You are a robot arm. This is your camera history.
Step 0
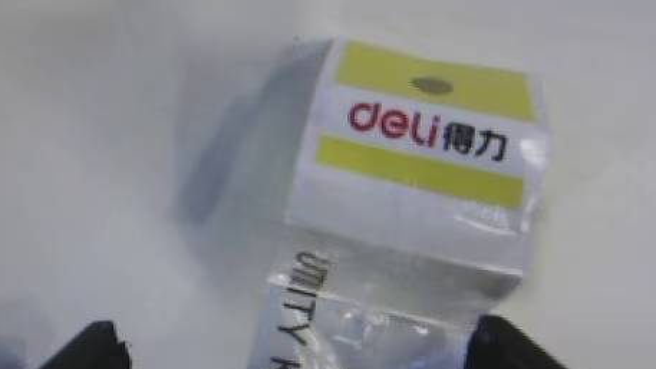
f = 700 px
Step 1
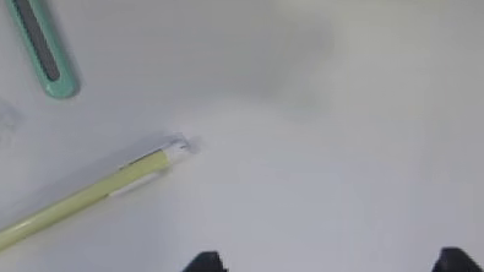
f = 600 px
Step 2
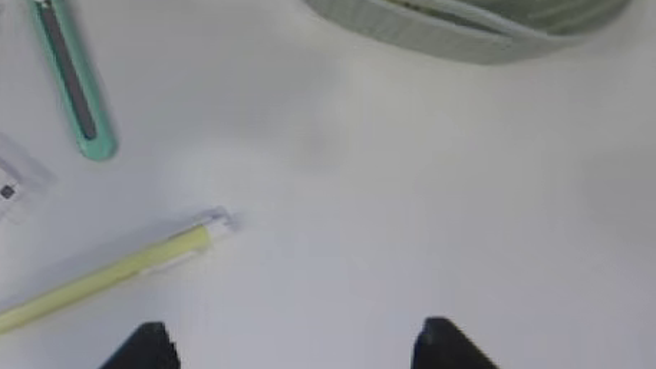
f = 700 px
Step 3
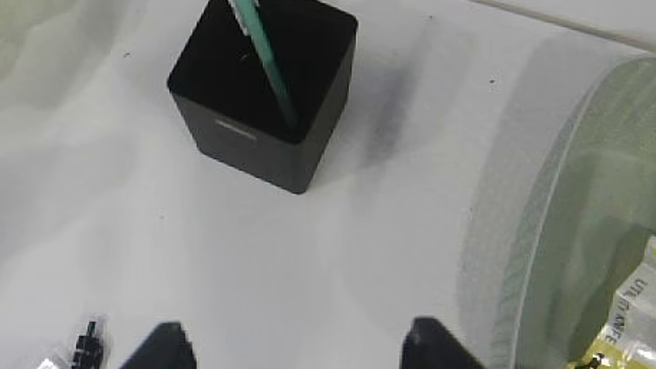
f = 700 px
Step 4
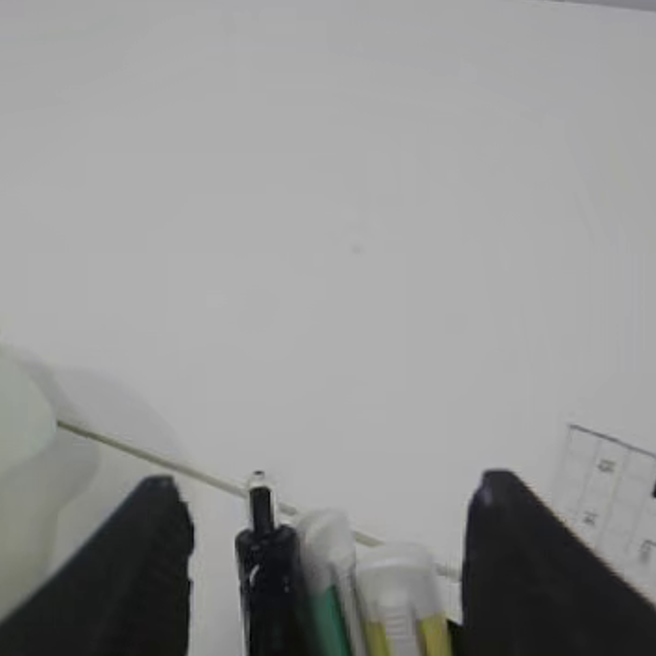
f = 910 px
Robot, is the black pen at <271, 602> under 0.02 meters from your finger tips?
no
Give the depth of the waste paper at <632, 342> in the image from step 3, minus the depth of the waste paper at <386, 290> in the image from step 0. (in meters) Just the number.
0.259
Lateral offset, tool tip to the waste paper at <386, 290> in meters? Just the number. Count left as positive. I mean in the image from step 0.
-0.017
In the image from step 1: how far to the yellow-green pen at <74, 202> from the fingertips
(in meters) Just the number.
0.232
